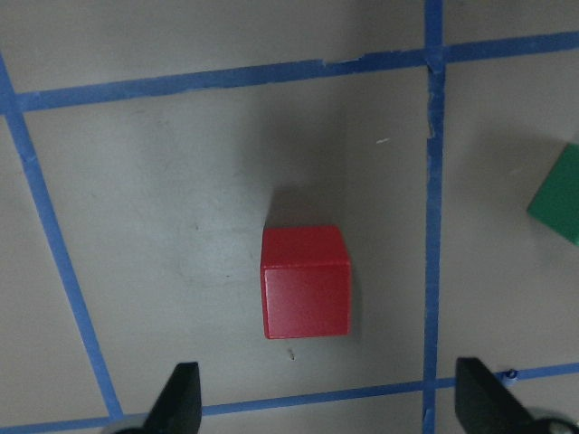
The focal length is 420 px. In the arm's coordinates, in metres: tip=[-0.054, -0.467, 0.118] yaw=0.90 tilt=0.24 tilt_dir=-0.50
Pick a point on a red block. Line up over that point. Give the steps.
Red block: at (305, 282)
Spot straight below the gripper: (310, 285)
Gap right in the picture: about -0.003 m
Gap up in the picture: about 0.002 m
Picture right, in the arm's axes = (cos(yaw), sin(yaw)) = (cos(0.90), sin(0.90)) = (0.622, 0.783)
Picture up, in the arm's axes = (-sin(yaw), cos(yaw)) = (-0.783, 0.622)
Move = gap right * picture right + gap up * picture up = -0.003 * (0.622, 0.783) + 0.002 * (-0.783, 0.622) = (-0.003, -0.001) m
Goal = tip + move = (-0.054, -0.467) + (-0.003, -0.001) = (-0.057, -0.468) m
Length of the move = sqrt((-0.003)^2 + (-0.001)^2) = 0.003 m
Lined up before moving (within 0.02 m)? 0.003 < 0.02, so yes
